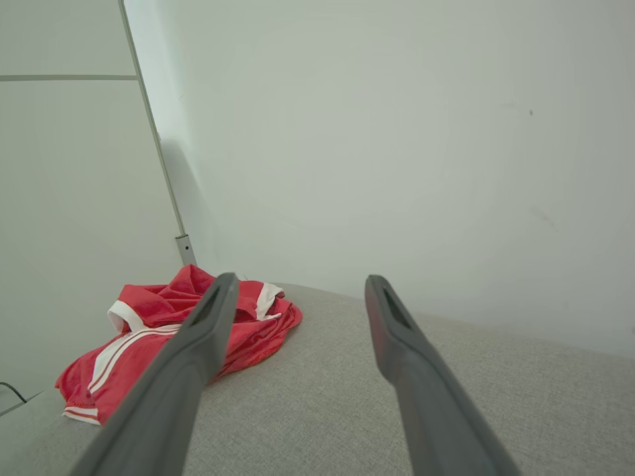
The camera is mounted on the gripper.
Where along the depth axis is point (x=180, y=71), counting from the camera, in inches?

40 inches

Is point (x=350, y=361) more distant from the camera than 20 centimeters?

yep

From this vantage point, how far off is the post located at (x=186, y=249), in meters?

1.12 meters

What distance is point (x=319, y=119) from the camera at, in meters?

0.74 meters

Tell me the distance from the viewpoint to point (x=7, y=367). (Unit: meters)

0.78 meters

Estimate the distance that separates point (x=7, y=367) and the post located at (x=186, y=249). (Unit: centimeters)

58 centimeters

